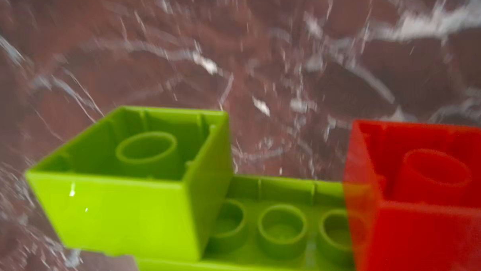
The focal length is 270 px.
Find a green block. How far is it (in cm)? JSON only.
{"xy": [129, 188], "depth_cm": 4.8}
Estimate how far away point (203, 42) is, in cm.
20.8
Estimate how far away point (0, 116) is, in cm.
21.8
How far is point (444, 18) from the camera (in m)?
0.197
